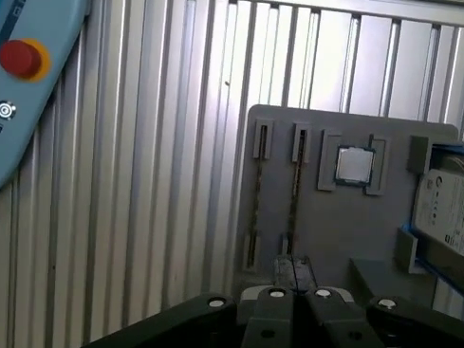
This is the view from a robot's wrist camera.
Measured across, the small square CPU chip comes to 3 centimetres.
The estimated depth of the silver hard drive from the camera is 29 centimetres.
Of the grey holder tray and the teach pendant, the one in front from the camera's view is the teach pendant.
